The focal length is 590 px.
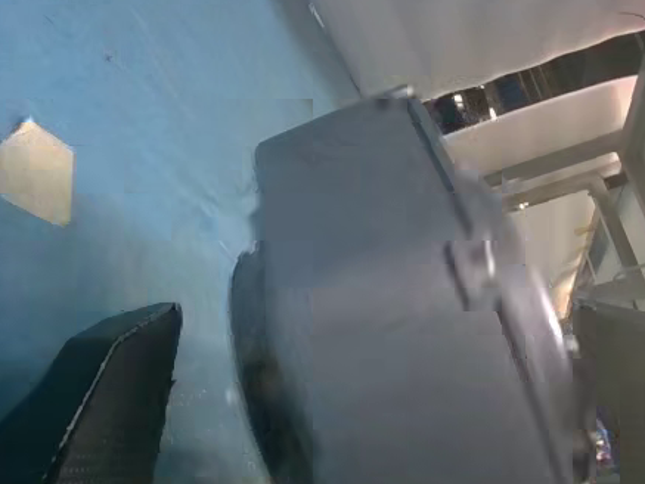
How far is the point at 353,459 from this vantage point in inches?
2.81

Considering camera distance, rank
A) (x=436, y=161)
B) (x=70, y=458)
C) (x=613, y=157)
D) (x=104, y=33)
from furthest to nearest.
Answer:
(x=613, y=157) → (x=104, y=33) → (x=436, y=161) → (x=70, y=458)

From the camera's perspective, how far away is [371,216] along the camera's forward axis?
7.7 cm

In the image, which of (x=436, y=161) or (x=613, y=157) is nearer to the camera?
(x=436, y=161)

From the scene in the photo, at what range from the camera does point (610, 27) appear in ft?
2.550

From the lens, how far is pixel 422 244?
72mm

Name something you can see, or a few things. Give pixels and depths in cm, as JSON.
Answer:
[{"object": "housing", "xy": [402, 397], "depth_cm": 6.9}]

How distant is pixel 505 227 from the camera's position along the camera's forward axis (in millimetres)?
77

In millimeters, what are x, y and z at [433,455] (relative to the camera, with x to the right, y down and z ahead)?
(14, 26, 70)

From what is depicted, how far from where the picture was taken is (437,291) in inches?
2.72

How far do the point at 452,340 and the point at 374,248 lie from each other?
15 millimetres

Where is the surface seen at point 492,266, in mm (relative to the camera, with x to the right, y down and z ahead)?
(21, 3, 70)

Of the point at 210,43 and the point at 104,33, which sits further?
the point at 210,43

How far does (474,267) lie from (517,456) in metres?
0.023

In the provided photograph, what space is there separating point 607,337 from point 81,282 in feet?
0.366

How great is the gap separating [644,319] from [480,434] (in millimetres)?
35

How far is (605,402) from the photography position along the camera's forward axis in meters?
0.089

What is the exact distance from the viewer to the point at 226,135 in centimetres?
27.6
